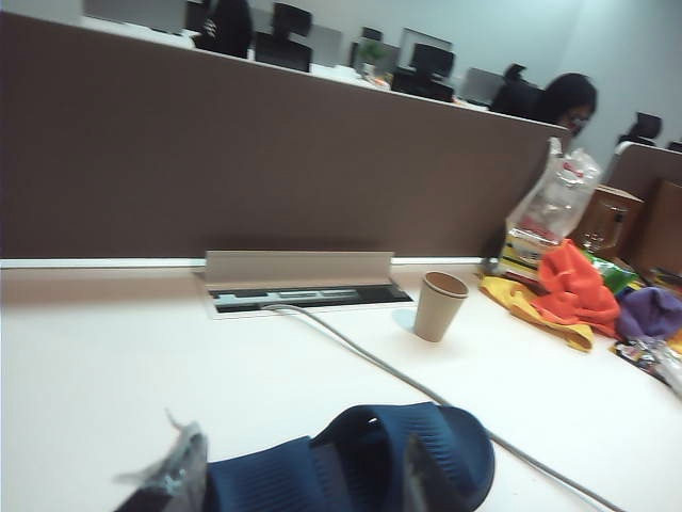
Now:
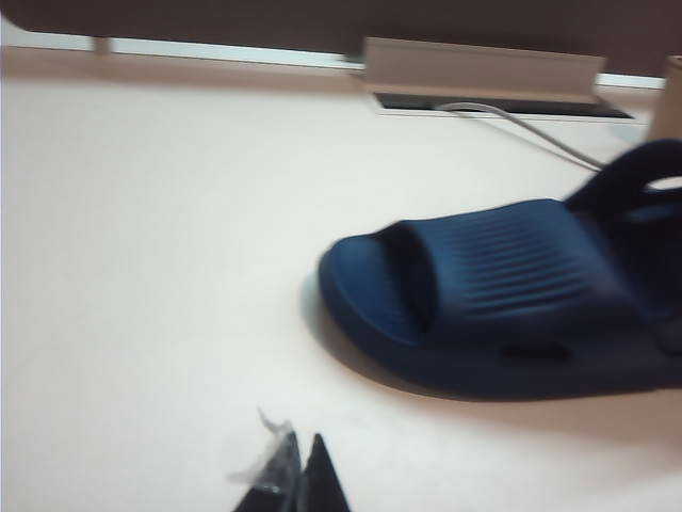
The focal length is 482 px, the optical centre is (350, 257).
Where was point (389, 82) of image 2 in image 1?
[224, 281]
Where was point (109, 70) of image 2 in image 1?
out of view
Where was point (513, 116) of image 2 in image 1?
[321, 310]
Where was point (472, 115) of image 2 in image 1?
[290, 313]
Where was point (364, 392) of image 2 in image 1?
out of view
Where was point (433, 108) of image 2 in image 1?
[259, 308]
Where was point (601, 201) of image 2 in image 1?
[339, 435]
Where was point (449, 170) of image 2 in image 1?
[262, 377]
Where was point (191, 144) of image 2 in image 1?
[44, 379]
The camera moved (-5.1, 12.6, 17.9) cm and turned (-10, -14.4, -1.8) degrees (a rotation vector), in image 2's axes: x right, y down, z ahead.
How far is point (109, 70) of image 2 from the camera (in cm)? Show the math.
Match in image 1: out of view, so can't triangulate
Estimated depth ≈ 54.2 cm
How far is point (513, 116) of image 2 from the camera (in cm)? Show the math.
Match in image 1: (321, 310)
Lens distortion: small
Without the rotation = (321, 310) rotated by (10, 14.4, 1.8) degrees = (443, 226)
Disparity in y = 226 - 116 = 110 px
Pixels from centre = 226 - 257 = -31 px
Depth = (focal length · move down - pixels from centre · move ahead) / disparity = (482 · 12.6 - (-31) · 17.9) / 110 = (6073.2 - (-554.9)) / 110 = 6628.1 / 110 = 60.3 cm
